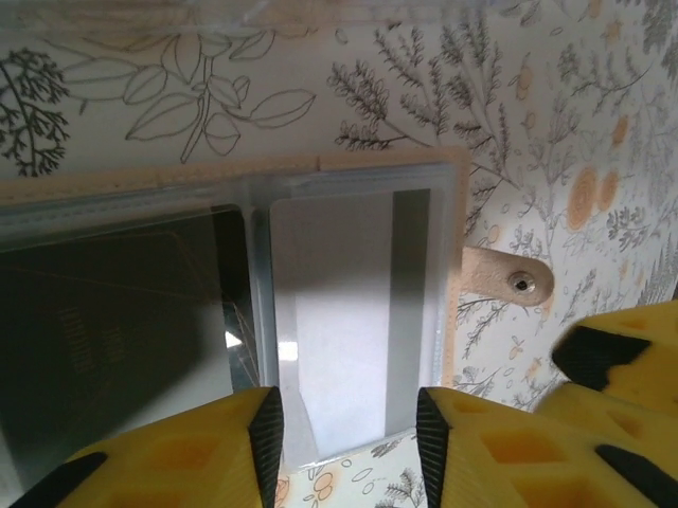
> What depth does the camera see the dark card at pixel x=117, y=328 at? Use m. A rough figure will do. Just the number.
0.09
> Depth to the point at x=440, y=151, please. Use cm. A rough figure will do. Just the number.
15
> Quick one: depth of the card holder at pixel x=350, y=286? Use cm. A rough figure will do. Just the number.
12
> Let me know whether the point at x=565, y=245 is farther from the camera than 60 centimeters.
No
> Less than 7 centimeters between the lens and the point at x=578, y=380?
No
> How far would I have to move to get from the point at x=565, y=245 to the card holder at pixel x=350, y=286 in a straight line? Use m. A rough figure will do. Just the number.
0.19
